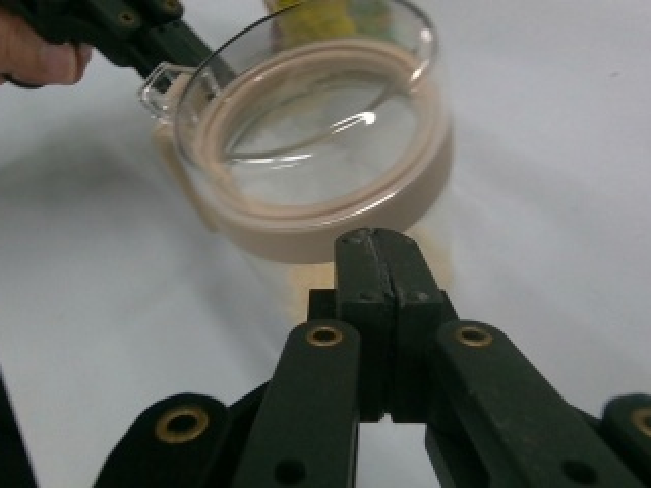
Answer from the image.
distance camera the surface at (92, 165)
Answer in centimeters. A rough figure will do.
approximately 30 centimeters

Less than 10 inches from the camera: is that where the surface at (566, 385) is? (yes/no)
yes

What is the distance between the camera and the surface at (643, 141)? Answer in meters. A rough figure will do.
approximately 0.20 meters

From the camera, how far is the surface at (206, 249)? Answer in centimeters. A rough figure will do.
approximately 24 centimeters

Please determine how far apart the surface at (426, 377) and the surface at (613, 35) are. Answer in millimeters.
approximately 271 millimeters

